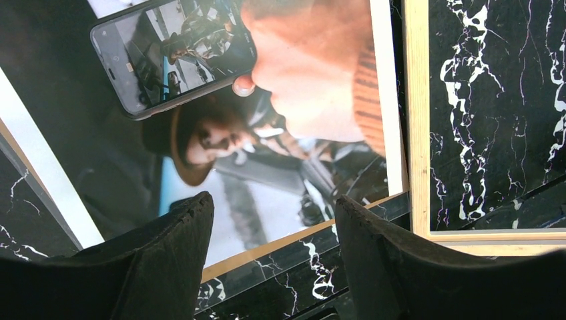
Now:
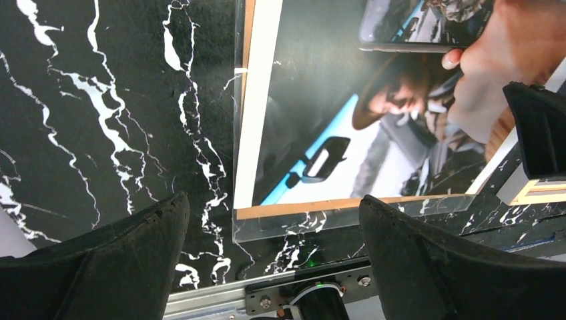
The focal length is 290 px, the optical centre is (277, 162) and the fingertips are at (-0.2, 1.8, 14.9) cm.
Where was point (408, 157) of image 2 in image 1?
[280, 188]
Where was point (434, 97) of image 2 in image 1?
[256, 124]
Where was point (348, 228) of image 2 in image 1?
[258, 286]
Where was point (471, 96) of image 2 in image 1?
[299, 106]
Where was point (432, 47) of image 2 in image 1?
[211, 86]
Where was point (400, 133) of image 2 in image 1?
[248, 170]
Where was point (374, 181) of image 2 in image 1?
[261, 224]
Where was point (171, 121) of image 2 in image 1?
out of view
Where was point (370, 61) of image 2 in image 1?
[157, 125]
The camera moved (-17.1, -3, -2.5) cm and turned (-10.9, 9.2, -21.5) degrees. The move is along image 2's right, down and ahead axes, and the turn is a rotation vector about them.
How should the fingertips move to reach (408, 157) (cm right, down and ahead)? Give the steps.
Match in image 1: (280, 188)
Lens distortion: small
Without the rotation = (280, 188) rotated by (10.9, -9.2, 21.5) degrees = (234, 124)
Parallax in x = 234 − 408 = -174 px
Pixels from centre = 234 − 277 = -43 px
Depth = (focal length × move right − pixels from centre × move ahead) ÷ parallax = (290 × (-17.1) − (-43) × (-2.5)) ÷ (-174) = (-4959 − 107.5) ÷ (-174) = -5066.5 ÷ (-174) = 29.1 cm
Right of the camera = (x − centre x) × depth ÷ focal length = (408 − 277) × 29.1 ÷ 290 = 13.1 cm
Down from the camera = (y − centre y) × depth ÷ focal length = (157 − 162) × 29.1 ÷ 290 = -0.5 cm
Offset = (right, down, depth) − fingertips = (13.1, -0.5, 29.1) − (-0.2, 1.8, 14.9) = (13.3, -2.3, 14.2) cm
Would the fingertips close on that exact spot? no
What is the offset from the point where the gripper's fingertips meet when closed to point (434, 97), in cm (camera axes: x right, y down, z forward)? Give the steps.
Match in image 1: (256, 124)
Lens distortion: small
Without the rotation = (256, 124) rotated by (10.9, -9.2, 21.5) degrees = (235, 51)
Parallax in x = 235 − 434 = -199 px
Pixels from centre = 235 − 277 = -42 px
Depth = (focal length × move right − pixels from centre × move ahead) ÷ parallax = (290 × (-17.1) − (-42) × (-2.5)) ÷ (-199) = (-4959 − 105) ÷ (-199) = -5064 ÷ (-199) = 25.4 cm
Right of the camera ≈ 13.9 cm
Down from the camera ≈ -5.8 cm
Offset = (right, down, depth) − fingertips = (13.9, -5.8, 25.4) − (-0.2, 1.8, 14.9) = (14.1, -7.6, 10.5) cm
Would the fingertips close on that exact spot? no
